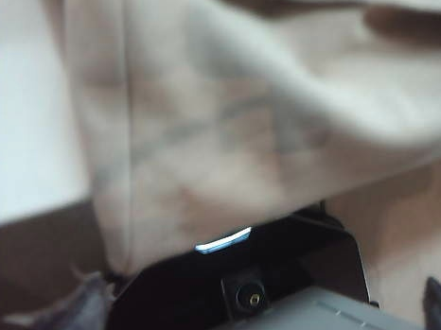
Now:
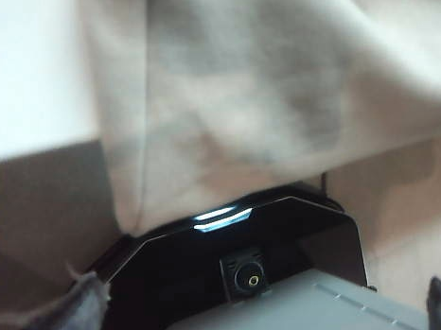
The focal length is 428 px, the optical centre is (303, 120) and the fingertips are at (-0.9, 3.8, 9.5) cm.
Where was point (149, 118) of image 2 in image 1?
[134, 180]
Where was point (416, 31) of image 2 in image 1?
[371, 88]
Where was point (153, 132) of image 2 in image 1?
[138, 192]
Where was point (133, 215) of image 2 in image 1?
[124, 260]
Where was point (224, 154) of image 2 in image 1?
[203, 204]
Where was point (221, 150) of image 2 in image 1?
[199, 201]
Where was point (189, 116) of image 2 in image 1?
[169, 176]
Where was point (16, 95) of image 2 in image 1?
[19, 168]
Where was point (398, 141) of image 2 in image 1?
[361, 180]
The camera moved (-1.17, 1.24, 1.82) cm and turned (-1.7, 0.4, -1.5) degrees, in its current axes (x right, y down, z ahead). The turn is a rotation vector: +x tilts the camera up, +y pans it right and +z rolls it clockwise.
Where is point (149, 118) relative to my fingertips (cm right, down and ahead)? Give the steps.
In image 1: (134, 180)
Lens distortion: small
Corrected for the turn = (134, 180) rotated by (1.7, -0.4, 1.5) degrees = (130, 163)
Shift in y = 163 - 118 = 45 px
Pixels from centre = 163 - 120 = 43 px
Depth = (focal length × move down - pixels from centre × move ahead) / shift = (428 × 1.24 - 43 × 1.82) / 45 = (530.72 - 78.26) / 45 = 452.46 / 45 = 10.1 cm
Right of the camera = (x - centre x) × depth / focal length = (149 - 303) × 10.1 / 428 = -3.6 cm
Down from the camera = (y - centre y) × depth / focal length = (118 - 120) × 10.1 / 428 = 0.0 cm
Offset = (right, down, depth) - fingertips = (-3.6, 0.0, 10.1) - (-0.9, 3.8, 9.5) = (-2.7, -3.8, 0.6) cm
Is that point where the fingertips would close? no
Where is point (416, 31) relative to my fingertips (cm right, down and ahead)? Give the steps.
In image 1: (371, 88)
Lens distortion: small
Corrected for the turn = (371, 88) rotated by (1.7, -0.4, 1.5) degrees = (369, 77)
Shift in x = 369 - 416 = -47 px
Pixels from centre = 369 - 303 = 66 px
Depth = (focal length × move right - pixels from centre × move ahead) / shift = (428 × (-1.17) - 66 × 1.82) / (-47) = (-500.76 - 120.12) / (-47) = -620.88 / (-47) = 13.2 cm
Right of the camera = (x - centre x) × depth / focal length = (416 - 303) × 13.2 / 428 = 3.5 cm
Down from the camera = (y - centre y) × depth / focal length = (31 - 120) × 13.2 / 428 = -2.7 cm
Offset = (right, down, depth) - fingertips = (3.5, -2.7, 13.2) - (-0.9, 3.8, 9.5) = (4.4, -6.5, 3.7) cm
Is that point where the fingertips would close? no
